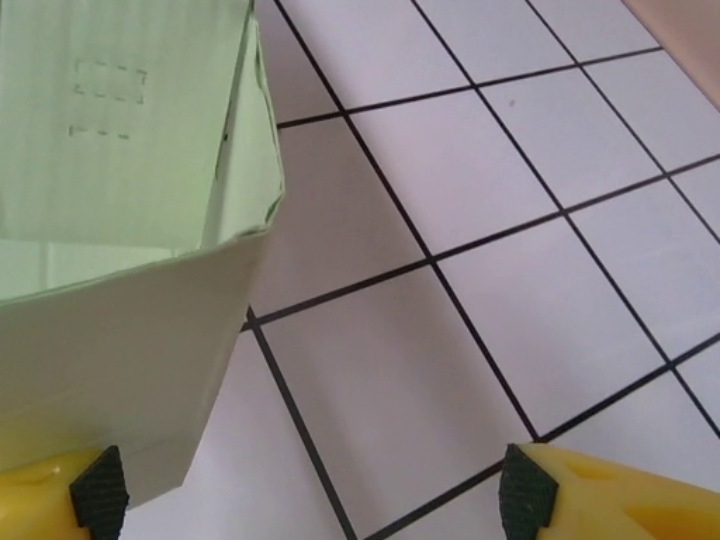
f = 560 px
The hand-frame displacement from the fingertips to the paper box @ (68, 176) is four centimetres left, four centimetres up and three centimetres forward.
